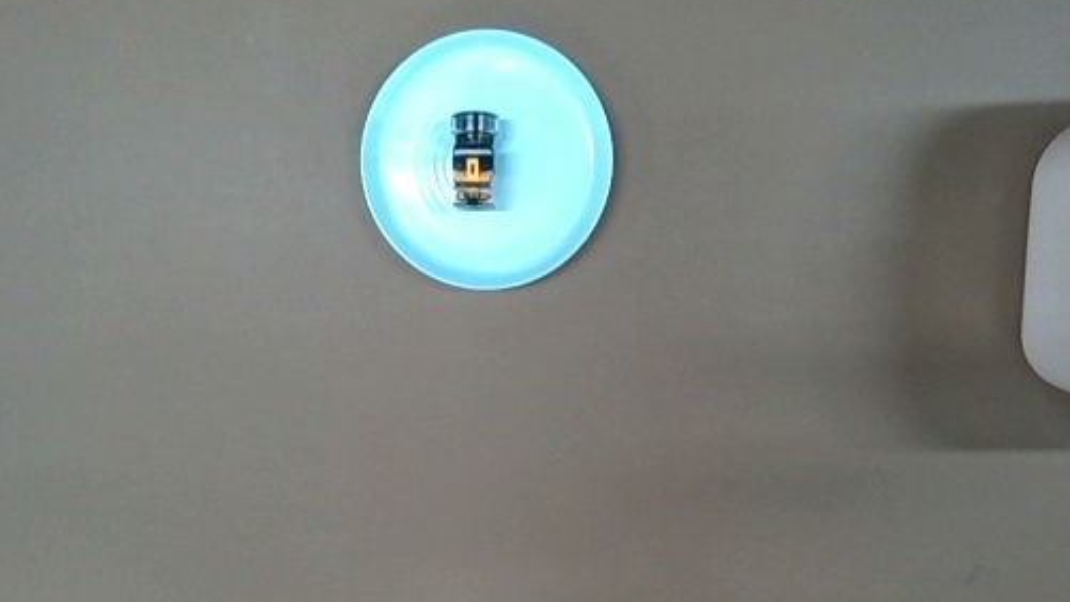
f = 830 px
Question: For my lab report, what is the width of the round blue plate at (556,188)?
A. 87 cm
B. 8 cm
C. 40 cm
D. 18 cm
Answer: D

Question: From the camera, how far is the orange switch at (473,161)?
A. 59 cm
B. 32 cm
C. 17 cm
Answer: A

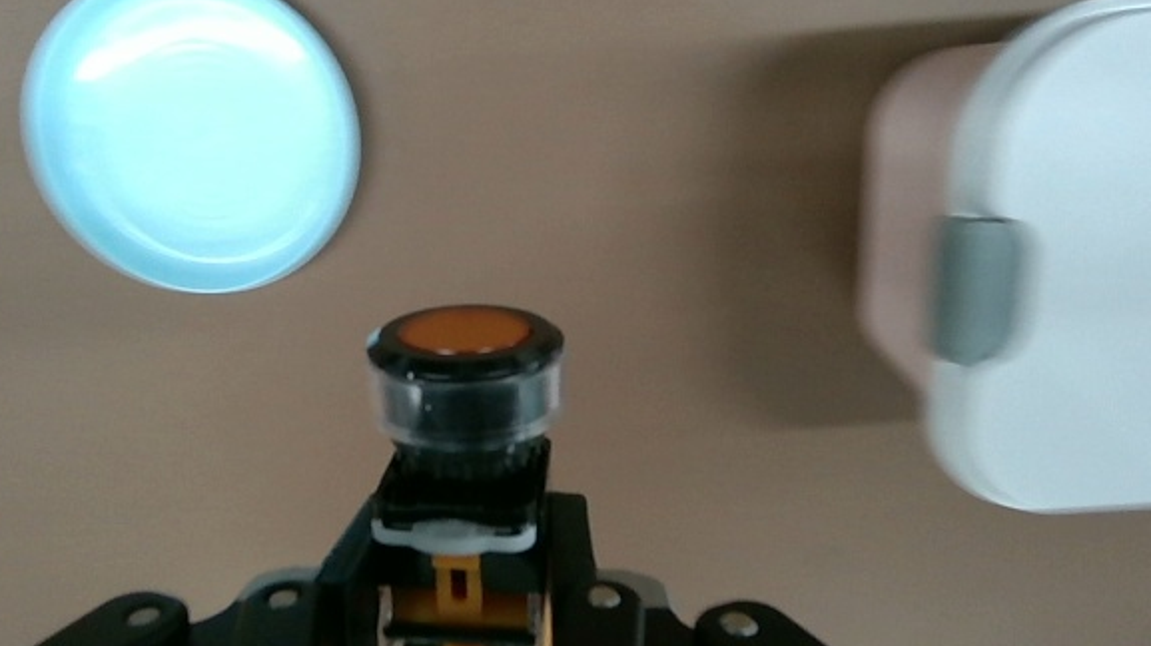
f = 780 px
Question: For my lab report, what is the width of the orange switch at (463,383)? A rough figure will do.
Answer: 3 cm

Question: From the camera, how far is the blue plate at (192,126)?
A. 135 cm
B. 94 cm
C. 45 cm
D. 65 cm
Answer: C

